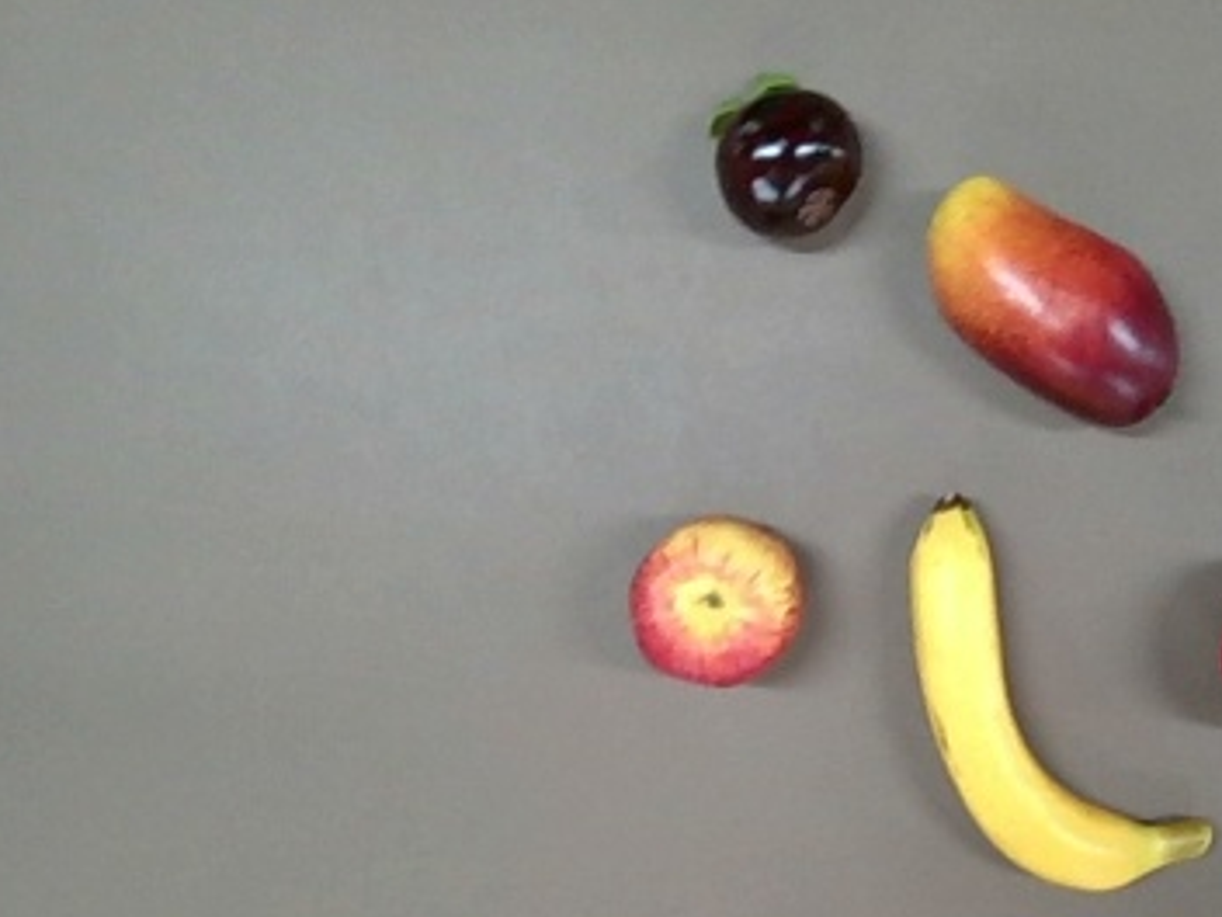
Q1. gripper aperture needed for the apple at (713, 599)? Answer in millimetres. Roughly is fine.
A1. I'd put it at 71 millimetres.

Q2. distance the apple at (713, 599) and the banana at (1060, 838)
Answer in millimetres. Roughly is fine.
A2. Approximately 181 millimetres.

